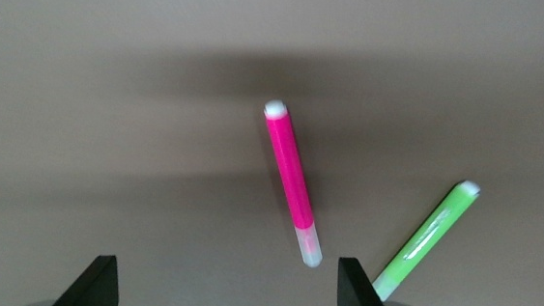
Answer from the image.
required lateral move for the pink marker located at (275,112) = right
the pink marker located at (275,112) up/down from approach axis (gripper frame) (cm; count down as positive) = -6.1
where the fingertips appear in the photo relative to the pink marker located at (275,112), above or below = below
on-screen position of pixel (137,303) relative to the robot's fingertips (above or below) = below
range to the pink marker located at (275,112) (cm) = 26.0
